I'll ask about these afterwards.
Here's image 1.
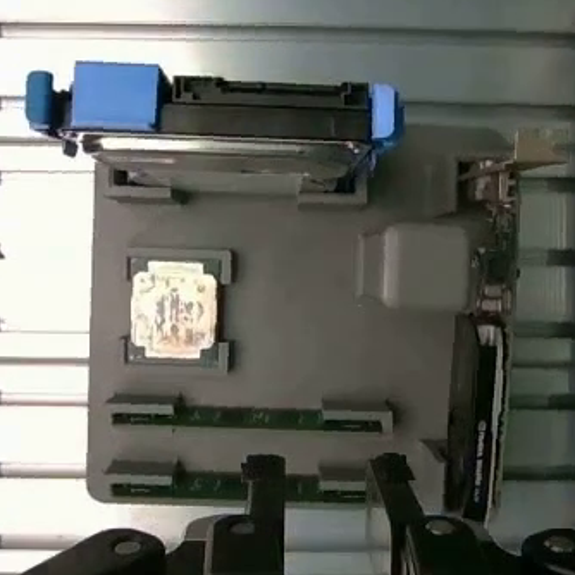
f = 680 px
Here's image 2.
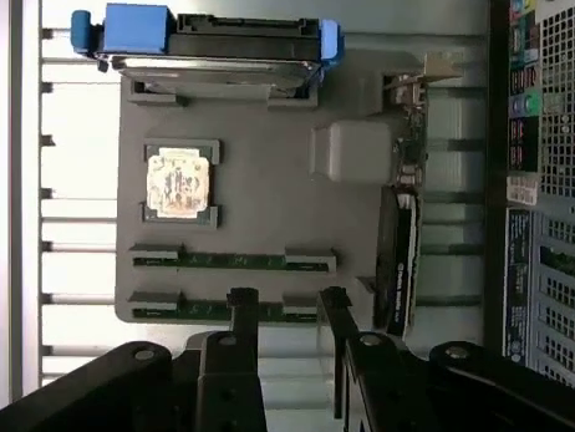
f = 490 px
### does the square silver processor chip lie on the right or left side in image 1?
Left

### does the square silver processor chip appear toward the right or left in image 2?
Left

